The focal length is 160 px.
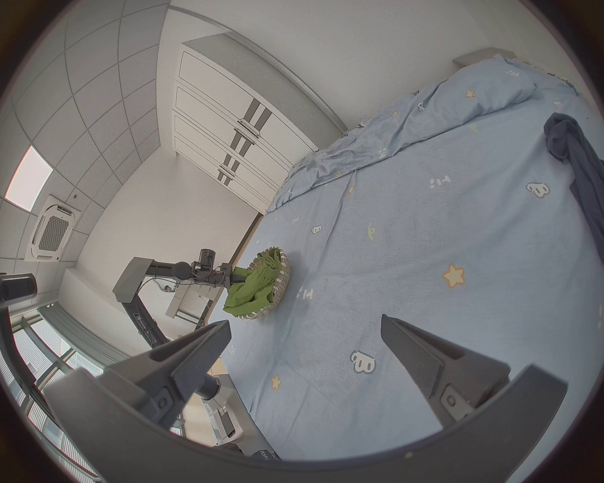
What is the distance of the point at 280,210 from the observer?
111.8 cm

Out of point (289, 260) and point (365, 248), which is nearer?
point (365, 248)

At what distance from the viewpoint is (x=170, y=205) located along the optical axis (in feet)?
8.676

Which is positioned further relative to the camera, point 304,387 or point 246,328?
point 246,328

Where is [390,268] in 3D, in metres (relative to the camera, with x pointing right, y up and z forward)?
(0.175, -0.050, 0.292)

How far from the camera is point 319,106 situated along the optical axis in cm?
127.7

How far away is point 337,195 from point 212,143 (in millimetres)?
1745

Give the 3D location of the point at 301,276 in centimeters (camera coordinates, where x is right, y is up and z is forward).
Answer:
(0.0, -10.5, 49.5)

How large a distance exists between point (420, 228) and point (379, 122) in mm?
574

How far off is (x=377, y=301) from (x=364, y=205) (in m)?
0.290

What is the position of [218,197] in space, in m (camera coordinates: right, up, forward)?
(-1.728, 0.938, 3.107)

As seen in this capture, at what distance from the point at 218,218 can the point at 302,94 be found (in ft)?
8.937

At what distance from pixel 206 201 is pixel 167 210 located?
815 millimetres

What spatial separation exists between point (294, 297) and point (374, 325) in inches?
10.14

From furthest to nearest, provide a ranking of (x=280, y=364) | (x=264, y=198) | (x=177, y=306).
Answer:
(x=177, y=306) > (x=264, y=198) > (x=280, y=364)

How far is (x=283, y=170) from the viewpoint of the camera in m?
1.584

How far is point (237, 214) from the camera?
129.16 inches

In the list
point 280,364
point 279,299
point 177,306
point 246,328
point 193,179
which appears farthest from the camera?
point 193,179

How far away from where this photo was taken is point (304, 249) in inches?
22.56

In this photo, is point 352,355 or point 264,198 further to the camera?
point 264,198

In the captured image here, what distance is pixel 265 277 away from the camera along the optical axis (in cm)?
44.9

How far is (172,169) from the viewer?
2.616m

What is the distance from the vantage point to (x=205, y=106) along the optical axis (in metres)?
1.106
